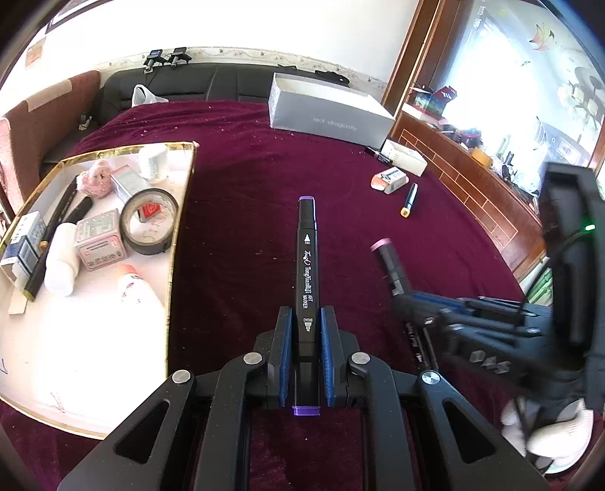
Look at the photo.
farther from viewpoint the purple-capped marker @ x=307, y=264 vs the long grey box @ x=329, y=113 ... The long grey box.
depth reading for the orange-and-white box @ x=390, y=180 ... 367 millimeters.
the open white tray @ x=178, y=212 camera depth ... 158 millimeters.
the maroon cloth @ x=246, y=170 observed depth ... 302 millimeters.
camera proximity point x=247, y=282 vs point x=477, y=276 ... Point x=247, y=282.
closest to lens, point x=396, y=116 or the yellow cap @ x=405, y=213 ... The yellow cap @ x=405, y=213.
farther of point x=199, y=278 and point x=184, y=132 ... Point x=184, y=132.
camera depth of point x=397, y=336 ... 184 millimeters.
